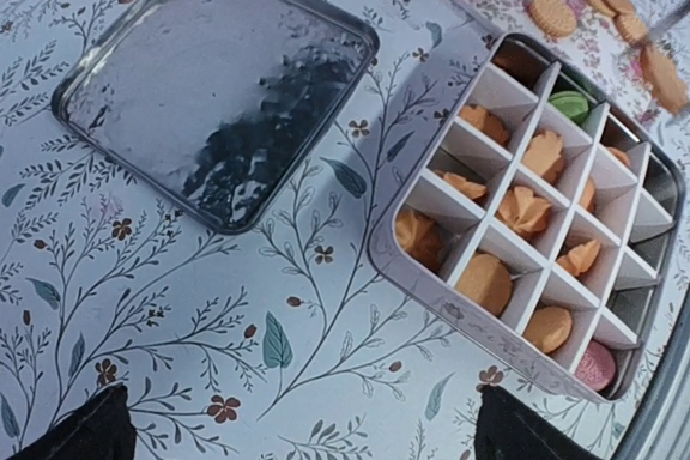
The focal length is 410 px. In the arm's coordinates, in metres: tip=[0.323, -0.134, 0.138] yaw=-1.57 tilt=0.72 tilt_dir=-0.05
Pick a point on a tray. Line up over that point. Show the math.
Tray: at (640, 197)
Going straight down, the gripper lands at: (295, 363)
Error right in the image: about 0.230 m
Error up in the image: about 0.090 m
Image right, in the arm's axes = (cos(yaw), sin(yaw)) = (cos(-1.57), sin(-1.57)) = (0.001, -1.000)
Image up, in the arm's axes = (-sin(yaw), cos(yaw)) = (1.000, 0.001)
Move = error right * image right + error up * image up = 0.230 * (0.001, -1.000) + 0.090 * (1.000, 0.001) = (0.090, -0.230) m
New position = tip + move = (0.323, -0.134) + (0.090, -0.230) = (0.413, -0.364) m
Length of the move = sqrt(0.090^2 + (-0.230)^2) = 0.247 m
Lined up to begin with (within 0.02 m)? 0.247 >= 0.02, so no
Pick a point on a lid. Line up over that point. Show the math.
Lid: at (209, 89)
Going straight down, the gripper lands at: (295, 363)
Error right in the image: about -0.060 m
Error up in the image: about 0.176 m
Image right, in the arm's axes = (cos(yaw), sin(yaw)) = (cos(-1.57), sin(-1.57)) = (0.001, -1.000)
Image up, in the arm's axes = (-sin(yaw), cos(yaw)) = (1.000, 0.001)
Move = error right * image right + error up * image up = -0.060 * (0.001, -1.000) + 0.176 * (1.000, 0.001) = (0.176, 0.060) m
New position = tip + move = (0.323, -0.134) + (0.176, 0.060) = (0.499, -0.074) m
Length of the move = sqrt(0.176^2 + 0.060^2) = 0.186 m
Lined up to begin with (within 0.02 m)? 0.186 >= 0.02, so no
